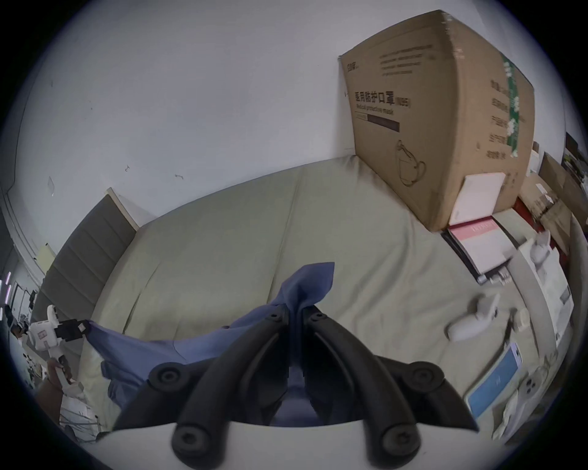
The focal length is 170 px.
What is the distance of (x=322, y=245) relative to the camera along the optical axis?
15.91 inches

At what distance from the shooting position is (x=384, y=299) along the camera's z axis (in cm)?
27.4

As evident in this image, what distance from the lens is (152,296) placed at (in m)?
0.412

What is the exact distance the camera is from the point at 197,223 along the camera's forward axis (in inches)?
25.63

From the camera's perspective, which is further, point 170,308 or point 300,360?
point 170,308

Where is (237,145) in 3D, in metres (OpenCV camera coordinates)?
(-0.269, -0.427, 0.725)

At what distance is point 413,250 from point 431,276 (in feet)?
0.240

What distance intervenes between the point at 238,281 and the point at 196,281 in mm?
138

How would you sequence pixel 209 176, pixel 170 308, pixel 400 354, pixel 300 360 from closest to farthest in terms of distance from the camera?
pixel 300 360, pixel 400 354, pixel 170 308, pixel 209 176

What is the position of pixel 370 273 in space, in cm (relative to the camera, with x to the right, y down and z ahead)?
(15.3, 7.6, 32.1)

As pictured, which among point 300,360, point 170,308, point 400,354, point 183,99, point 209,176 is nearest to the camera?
point 300,360

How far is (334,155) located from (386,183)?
14.30 inches

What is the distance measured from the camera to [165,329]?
318mm

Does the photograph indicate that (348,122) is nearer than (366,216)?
No

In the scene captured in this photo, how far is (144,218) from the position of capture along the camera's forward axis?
36.33 inches

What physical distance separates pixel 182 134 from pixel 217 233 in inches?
22.52

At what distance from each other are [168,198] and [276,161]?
2.259 feet

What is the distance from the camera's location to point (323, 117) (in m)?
0.671

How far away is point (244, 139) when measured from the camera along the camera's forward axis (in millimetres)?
714

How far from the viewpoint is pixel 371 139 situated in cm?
56.3

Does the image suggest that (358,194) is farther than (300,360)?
Yes

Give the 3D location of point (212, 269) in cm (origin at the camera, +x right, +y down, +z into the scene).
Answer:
(-22.2, 9.3, 43.5)

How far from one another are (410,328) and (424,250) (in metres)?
0.181
